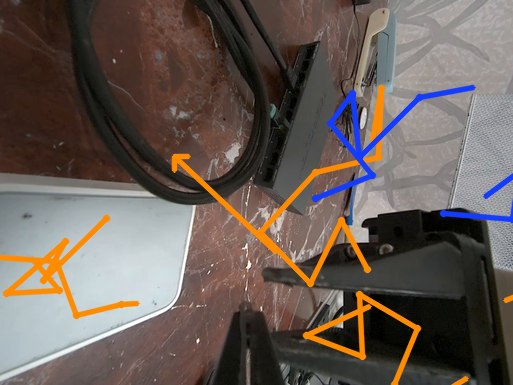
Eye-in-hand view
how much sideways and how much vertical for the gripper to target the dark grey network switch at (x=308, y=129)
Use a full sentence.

The horizontal and vertical correction to target the dark grey network switch at (x=308, y=129) is 2.7 inches to the right and 0.2 inches up.

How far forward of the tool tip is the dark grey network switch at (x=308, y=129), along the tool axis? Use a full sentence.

Along the gripper's pointing direction, the dark grey network switch at (x=308, y=129) lies ahead of the fingertips by 8.6 inches.

